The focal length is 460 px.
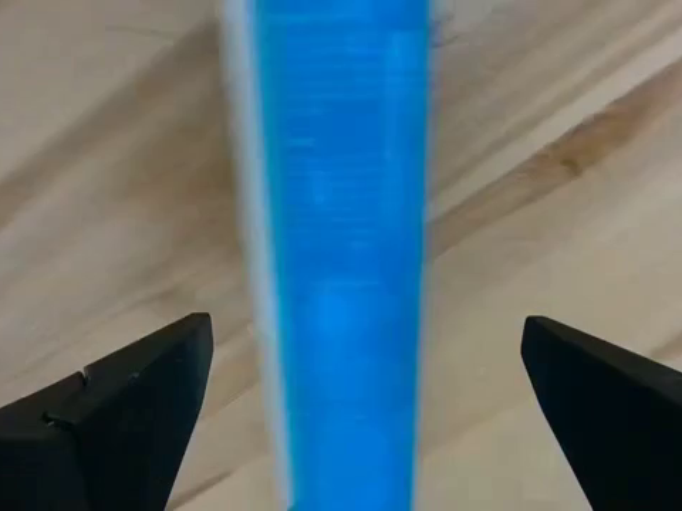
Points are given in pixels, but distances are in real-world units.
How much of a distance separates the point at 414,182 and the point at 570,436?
0.088m

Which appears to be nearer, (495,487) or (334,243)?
(334,243)

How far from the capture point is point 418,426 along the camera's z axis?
190 millimetres

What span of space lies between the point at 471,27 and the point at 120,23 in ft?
0.332

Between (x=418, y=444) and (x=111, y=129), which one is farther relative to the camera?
(x=418, y=444)

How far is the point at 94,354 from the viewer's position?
0.519ft

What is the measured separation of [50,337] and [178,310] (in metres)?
0.044

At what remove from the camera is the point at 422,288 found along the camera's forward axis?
0.550ft

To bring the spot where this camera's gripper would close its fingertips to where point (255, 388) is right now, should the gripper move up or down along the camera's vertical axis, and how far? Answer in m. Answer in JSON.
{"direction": "down", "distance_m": 0.030}

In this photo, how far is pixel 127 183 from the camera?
14.1 cm

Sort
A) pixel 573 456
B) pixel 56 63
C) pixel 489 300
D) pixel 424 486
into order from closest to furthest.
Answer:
pixel 573 456 < pixel 56 63 < pixel 489 300 < pixel 424 486

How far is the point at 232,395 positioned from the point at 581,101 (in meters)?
0.160

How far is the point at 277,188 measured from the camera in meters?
0.142

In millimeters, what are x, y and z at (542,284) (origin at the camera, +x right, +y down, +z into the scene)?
(76, 11, 174)

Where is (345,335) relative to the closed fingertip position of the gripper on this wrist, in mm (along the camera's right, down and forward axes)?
(-7, 8, 54)

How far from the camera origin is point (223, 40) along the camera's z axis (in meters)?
0.131

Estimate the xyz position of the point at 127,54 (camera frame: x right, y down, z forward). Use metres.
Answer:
(-0.060, -0.057, 0.129)

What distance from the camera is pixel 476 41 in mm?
141

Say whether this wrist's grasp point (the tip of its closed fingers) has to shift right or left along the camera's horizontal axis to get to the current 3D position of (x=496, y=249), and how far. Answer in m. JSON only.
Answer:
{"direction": "right", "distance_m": 0.047}

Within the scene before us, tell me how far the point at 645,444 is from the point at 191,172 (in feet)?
0.427

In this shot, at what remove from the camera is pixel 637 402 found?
0.073m

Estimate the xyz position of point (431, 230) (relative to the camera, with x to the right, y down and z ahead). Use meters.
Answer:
(0.031, -0.009, 0.160)

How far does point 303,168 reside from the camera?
0.461 ft

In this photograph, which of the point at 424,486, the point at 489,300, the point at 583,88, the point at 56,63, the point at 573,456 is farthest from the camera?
the point at 424,486

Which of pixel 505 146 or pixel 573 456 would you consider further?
pixel 505 146

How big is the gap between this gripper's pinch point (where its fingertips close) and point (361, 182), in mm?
56

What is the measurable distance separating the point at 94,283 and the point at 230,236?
0.048 meters
